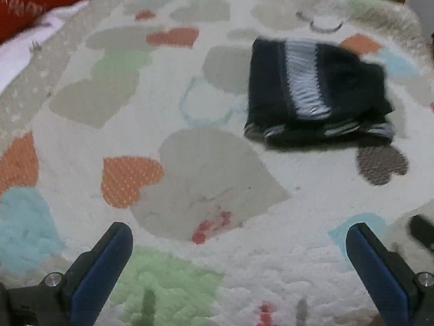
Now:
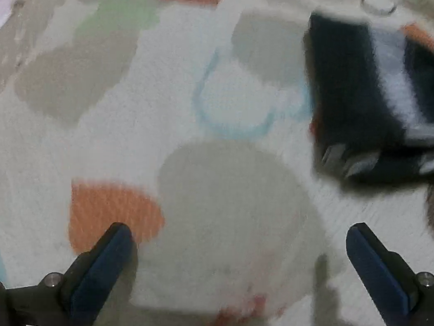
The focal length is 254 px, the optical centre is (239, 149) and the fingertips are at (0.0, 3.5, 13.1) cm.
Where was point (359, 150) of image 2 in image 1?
[270, 124]
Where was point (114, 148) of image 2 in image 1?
[130, 137]
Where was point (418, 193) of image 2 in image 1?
[349, 150]
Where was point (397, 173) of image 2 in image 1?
[306, 137]
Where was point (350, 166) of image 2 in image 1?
[266, 135]
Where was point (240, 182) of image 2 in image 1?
[211, 150]
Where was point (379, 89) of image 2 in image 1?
[287, 84]
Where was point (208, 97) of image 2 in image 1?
[189, 105]
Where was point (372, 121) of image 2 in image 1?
[277, 105]
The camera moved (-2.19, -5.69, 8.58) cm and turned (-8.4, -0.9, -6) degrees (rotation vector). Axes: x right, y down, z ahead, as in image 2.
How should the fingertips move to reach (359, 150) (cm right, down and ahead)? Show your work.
In image 1: (270, 124)
Lens distortion: too large to triangulate
Depth by eye ≈ 14.3 cm
Right of the camera ≈ 7.3 cm
Down from the camera ≈ 0.0 cm
From the fingertips = (right, down, depth) − fingertips = (7.3, 0.0, 14.3) − (0.0, 3.5, 13.1) = (7.3, -3.5, 1.2) cm
If I closed now, would that point be between the fingertips? no
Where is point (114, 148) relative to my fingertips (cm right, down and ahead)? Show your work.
In image 1: (130, 137)
Lens distortion: significant, but it mostly cancels in the depth
Without the rotation = (130, 137) rotated by (8.4, 0.9, 6) degrees = (136, 88)
Shift in y = 88 − 148 = -60 px
Pixels from centre = 88 − 149 = -61 px
Depth = (focal length × move down − pixels from centre × move ahead) / shift = (254 × (-5.69) − (-61) × 8.58) / (-60) = (-1445.26 − (-523.38)) / (-60) = -921.88 / (-60) = 15.4 cm
Right of the camera ≈ -8.3 cm
Down from the camera ≈ -0.1 cm
From the fingertips = (right, down, depth) − fingertips = (-8.3, -0.1, 15.4) − (0.0, 3.5, 13.1) = (-8.3, -3.6, 2.3) cm
If I closed now, would that point be between the fingertips? no
